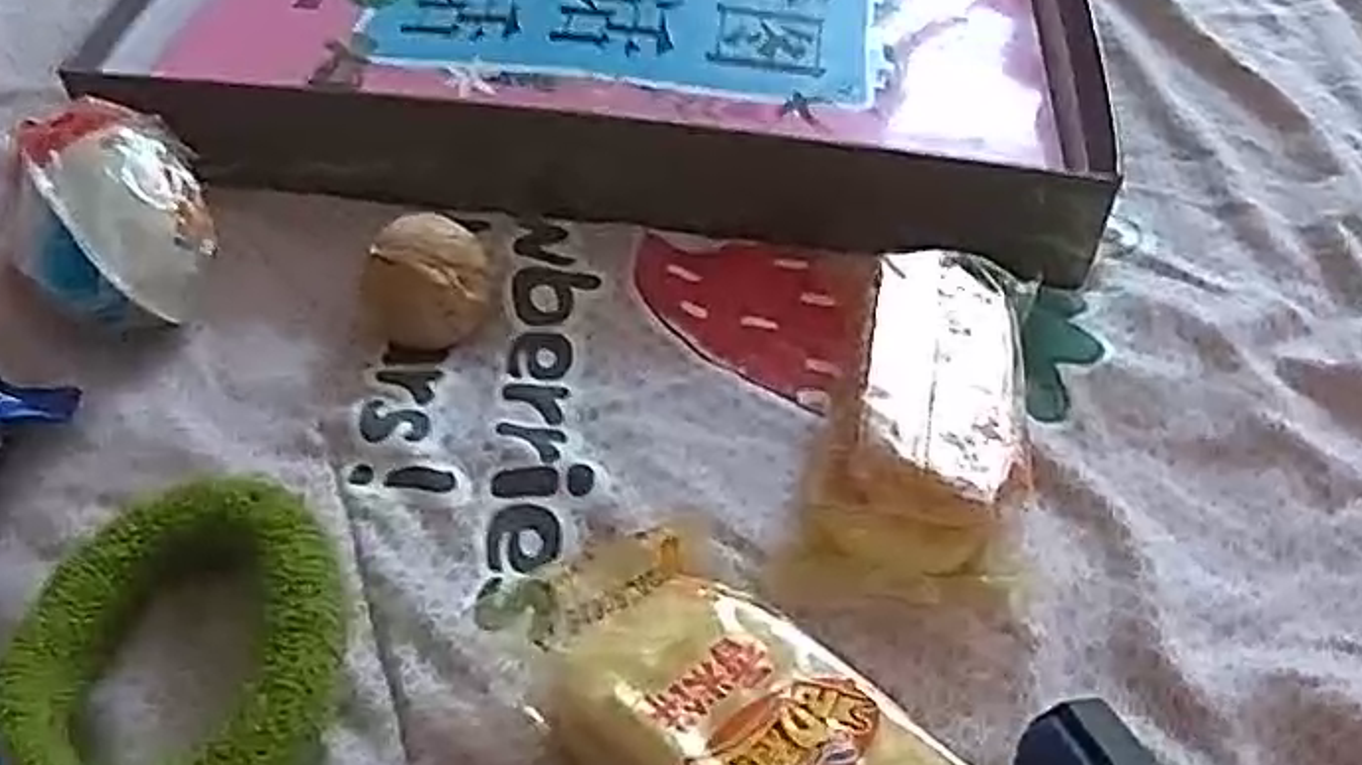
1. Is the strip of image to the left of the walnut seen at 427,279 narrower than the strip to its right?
Yes.
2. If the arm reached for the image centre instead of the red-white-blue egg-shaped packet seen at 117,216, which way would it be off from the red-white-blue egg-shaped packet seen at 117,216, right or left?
Right.
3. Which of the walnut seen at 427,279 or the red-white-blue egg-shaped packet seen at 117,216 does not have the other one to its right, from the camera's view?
The walnut.
